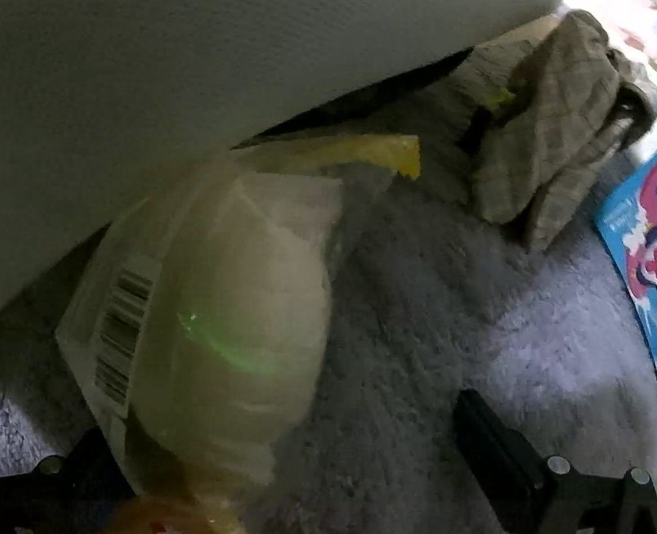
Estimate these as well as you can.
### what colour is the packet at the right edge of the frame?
Mostly blue, with some pink

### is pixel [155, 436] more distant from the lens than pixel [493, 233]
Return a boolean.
false

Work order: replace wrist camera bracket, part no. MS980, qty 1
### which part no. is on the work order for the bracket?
MS980

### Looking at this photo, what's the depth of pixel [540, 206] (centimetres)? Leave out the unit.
10.4

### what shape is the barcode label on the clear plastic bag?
It's a rectangular strip.

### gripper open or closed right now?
It's open, with the two black jaws well apart.

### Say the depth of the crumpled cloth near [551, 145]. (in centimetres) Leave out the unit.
9.2

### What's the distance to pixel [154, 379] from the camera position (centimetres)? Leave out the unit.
6.0

